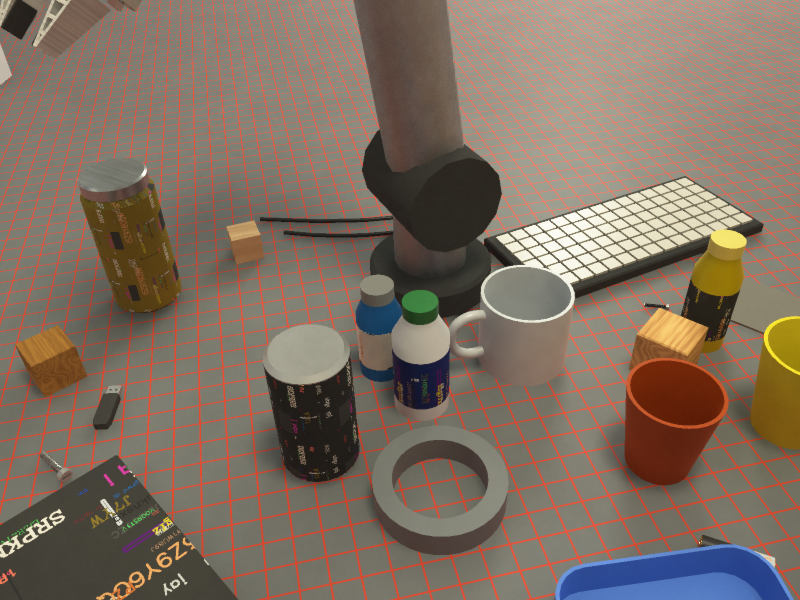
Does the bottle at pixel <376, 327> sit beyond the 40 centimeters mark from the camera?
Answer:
yes
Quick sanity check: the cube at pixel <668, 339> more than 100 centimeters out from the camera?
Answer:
no
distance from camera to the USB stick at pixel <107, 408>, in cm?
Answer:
67 centimeters
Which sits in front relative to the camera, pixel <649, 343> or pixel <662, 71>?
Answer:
pixel <649, 343>
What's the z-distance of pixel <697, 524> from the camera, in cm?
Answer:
57 centimeters
